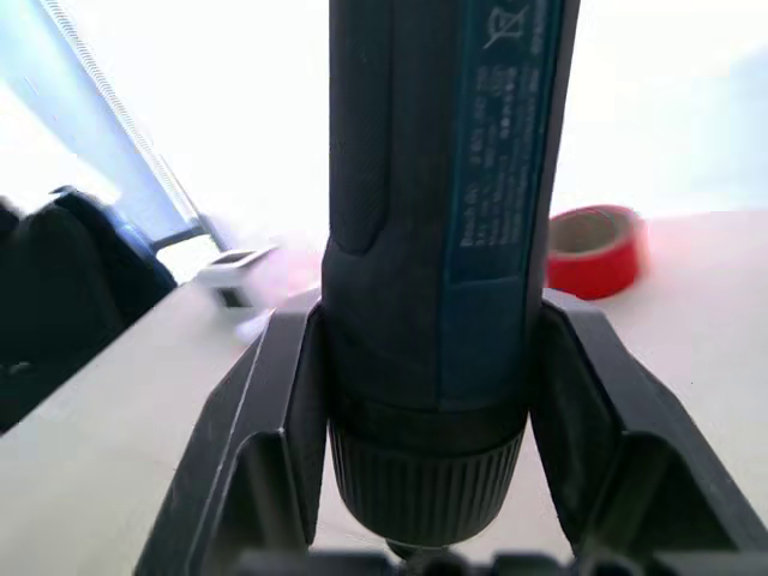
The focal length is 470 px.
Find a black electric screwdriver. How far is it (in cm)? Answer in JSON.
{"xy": [449, 87], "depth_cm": 5.7}
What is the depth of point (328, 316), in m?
0.077
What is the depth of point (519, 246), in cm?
6.5
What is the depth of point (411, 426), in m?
0.074
